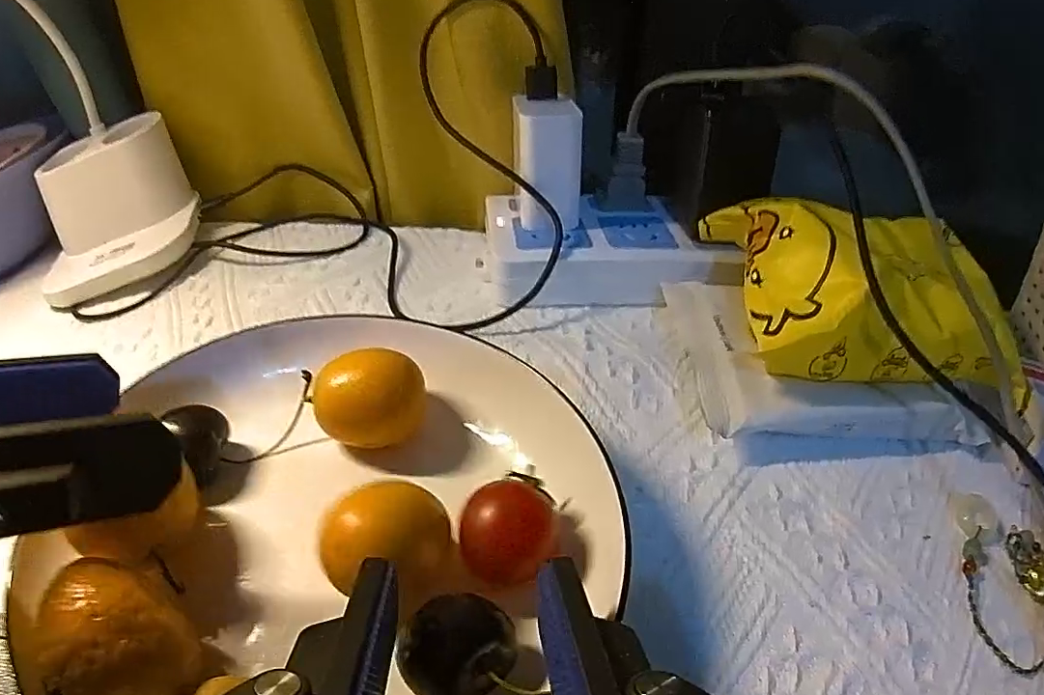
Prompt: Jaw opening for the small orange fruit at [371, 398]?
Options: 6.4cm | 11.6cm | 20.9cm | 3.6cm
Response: 3.6cm

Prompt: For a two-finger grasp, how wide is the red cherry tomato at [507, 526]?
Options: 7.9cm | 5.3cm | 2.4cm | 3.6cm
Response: 2.4cm

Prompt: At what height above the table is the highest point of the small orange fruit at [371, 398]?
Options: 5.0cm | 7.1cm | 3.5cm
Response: 3.5cm

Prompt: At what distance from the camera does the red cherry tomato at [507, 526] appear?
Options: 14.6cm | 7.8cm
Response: 14.6cm

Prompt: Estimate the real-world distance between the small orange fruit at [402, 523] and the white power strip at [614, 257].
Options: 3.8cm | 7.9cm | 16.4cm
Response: 16.4cm

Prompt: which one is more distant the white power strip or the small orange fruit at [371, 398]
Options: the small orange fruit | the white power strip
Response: the white power strip

